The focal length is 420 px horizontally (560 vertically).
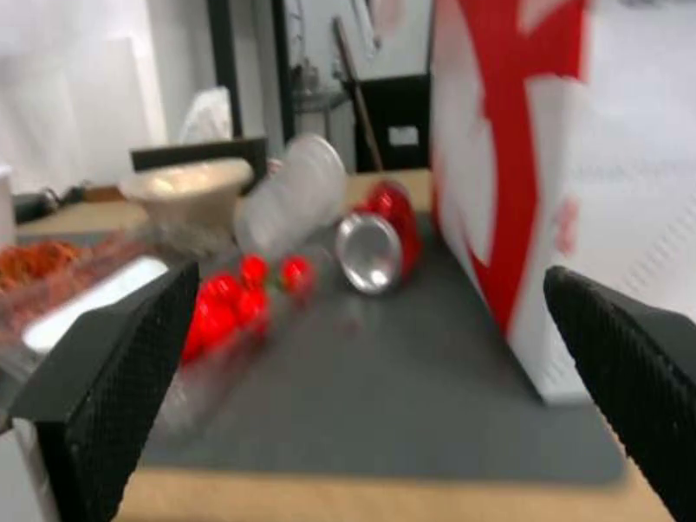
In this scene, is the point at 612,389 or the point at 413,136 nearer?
the point at 612,389

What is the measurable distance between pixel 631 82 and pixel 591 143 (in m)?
0.026

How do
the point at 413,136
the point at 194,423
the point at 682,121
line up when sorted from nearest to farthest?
the point at 682,121, the point at 194,423, the point at 413,136

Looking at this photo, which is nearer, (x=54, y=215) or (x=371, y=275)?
(x=371, y=275)

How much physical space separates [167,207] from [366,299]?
0.752ft

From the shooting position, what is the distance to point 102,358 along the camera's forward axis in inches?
2.97

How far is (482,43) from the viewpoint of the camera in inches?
10.59

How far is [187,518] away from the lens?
0.654 feet

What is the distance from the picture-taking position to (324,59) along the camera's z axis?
261.0cm

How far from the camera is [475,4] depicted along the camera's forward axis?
0.271 meters

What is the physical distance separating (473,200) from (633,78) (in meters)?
0.123

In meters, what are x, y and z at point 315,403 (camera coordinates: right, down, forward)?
(-0.020, 0.066, 0.257)

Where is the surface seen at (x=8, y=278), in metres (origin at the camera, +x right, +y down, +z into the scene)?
(-0.339, 0.013, 0.405)

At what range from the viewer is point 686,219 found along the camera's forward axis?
213 mm

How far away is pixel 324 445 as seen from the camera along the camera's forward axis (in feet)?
0.751

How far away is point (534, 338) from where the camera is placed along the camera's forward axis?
0.779 feet

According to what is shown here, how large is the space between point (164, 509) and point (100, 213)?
2.200 feet

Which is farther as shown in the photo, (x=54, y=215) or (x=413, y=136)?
(x=413, y=136)

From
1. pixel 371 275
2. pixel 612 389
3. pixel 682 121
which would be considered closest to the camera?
pixel 612 389

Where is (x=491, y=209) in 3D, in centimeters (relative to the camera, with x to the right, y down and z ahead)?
(9.5, -2.5, 28.1)

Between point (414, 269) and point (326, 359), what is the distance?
0.148 metres

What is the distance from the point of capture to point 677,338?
85mm
